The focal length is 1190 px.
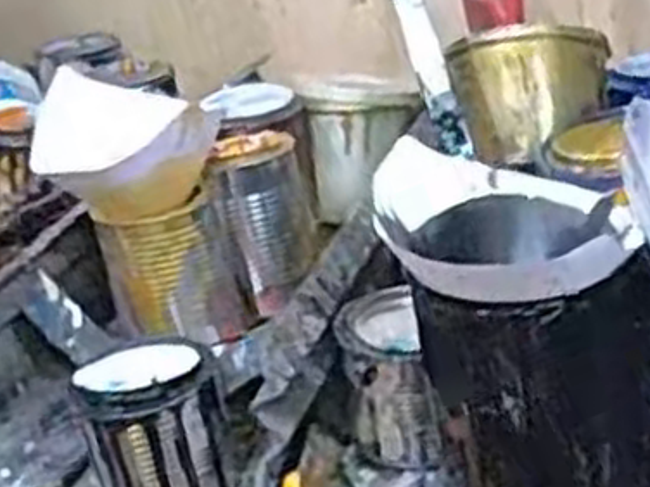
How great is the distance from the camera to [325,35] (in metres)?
0.990

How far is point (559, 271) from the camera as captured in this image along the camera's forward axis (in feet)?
1.488

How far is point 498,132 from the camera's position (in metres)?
0.776

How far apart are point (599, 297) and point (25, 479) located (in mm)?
324

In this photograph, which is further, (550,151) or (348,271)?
(550,151)

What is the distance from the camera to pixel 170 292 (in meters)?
0.684

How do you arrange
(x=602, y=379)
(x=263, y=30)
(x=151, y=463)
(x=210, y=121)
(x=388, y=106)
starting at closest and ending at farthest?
(x=602, y=379)
(x=151, y=463)
(x=210, y=121)
(x=388, y=106)
(x=263, y=30)

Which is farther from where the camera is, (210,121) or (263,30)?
(263,30)

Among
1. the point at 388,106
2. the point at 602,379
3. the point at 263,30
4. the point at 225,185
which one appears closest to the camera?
the point at 602,379

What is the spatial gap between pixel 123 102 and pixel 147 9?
36.5 centimetres

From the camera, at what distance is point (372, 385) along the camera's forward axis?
59.9 centimetres

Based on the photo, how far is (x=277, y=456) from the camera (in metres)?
0.588

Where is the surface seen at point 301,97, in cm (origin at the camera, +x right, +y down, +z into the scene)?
(-1.6, -10.0, 81.7)

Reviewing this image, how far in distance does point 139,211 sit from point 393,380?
17.2cm

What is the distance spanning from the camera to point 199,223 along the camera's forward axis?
68.2 centimetres

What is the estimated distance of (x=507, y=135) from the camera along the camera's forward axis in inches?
30.49

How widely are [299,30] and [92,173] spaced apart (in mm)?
394

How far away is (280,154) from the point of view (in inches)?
29.30

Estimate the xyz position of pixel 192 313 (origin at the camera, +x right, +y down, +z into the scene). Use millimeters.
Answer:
(-77, 41, 697)

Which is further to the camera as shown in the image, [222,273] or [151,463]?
[222,273]

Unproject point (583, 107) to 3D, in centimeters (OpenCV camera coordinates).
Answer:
(16.8, -8.8, 76.9)

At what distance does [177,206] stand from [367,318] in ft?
0.426

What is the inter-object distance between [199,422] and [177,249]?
0.130 meters
